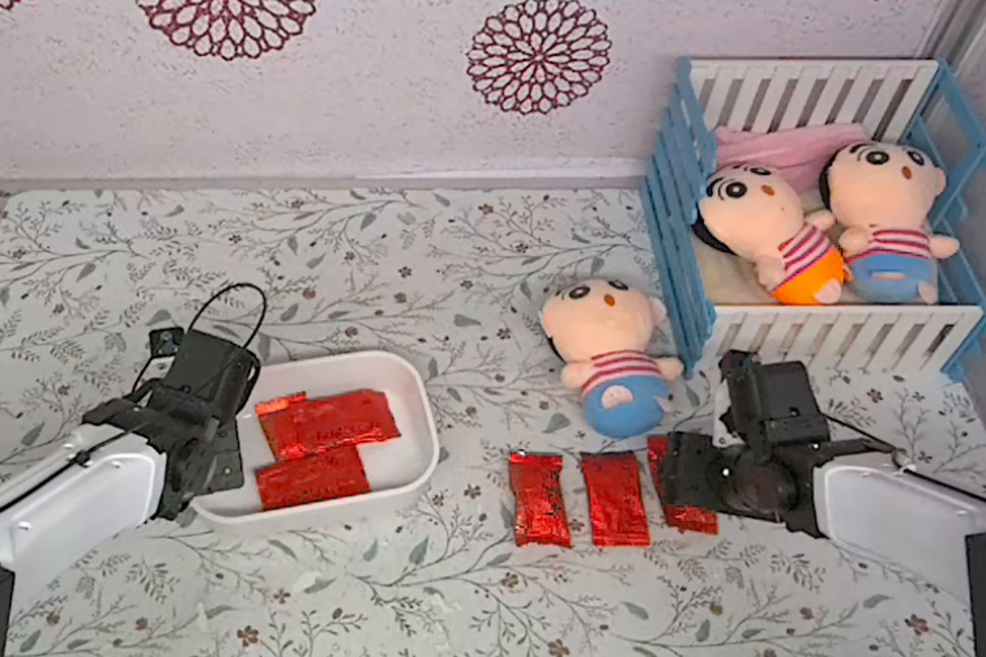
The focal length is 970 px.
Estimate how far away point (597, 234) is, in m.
1.192
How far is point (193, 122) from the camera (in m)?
1.215
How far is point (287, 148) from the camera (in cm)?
124.5
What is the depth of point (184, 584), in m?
0.914
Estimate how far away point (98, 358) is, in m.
1.076
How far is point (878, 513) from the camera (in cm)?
62.1
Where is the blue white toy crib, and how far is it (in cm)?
(809, 214), 105.4 cm
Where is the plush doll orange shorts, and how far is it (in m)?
(758, 216), 1.030 m
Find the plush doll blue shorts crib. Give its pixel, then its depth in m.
(882, 195), 1.020 m
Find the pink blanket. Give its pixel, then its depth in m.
(799, 156), 1.117 m
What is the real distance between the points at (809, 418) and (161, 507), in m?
0.496
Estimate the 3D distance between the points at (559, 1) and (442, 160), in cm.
26.4
